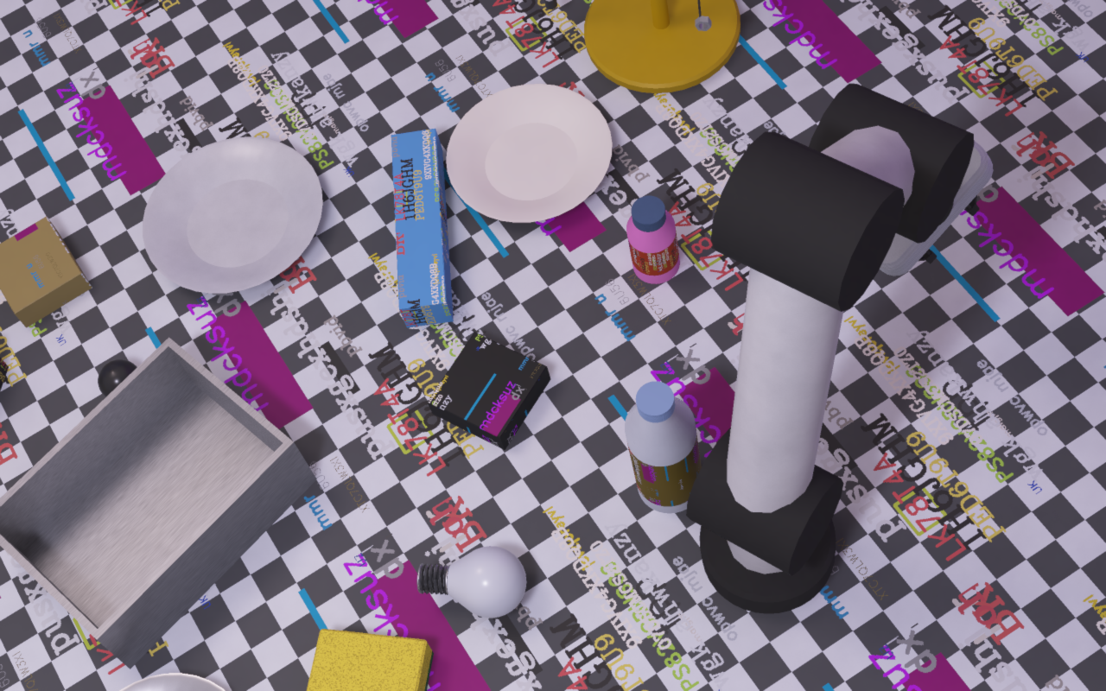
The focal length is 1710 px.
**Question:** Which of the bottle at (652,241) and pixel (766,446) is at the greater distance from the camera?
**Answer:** the bottle at (652,241)

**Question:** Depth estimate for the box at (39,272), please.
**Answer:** about 5 feet

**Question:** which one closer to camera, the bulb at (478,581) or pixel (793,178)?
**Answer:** pixel (793,178)

